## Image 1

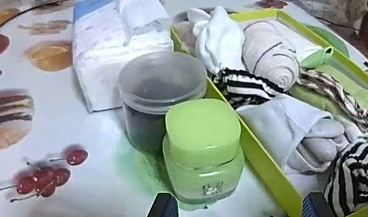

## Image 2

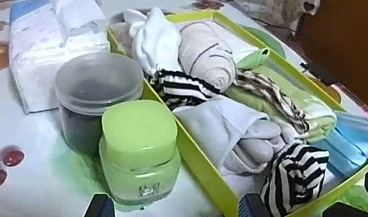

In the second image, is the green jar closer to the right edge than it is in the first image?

no

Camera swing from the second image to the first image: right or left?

left

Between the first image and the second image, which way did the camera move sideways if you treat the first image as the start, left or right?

right

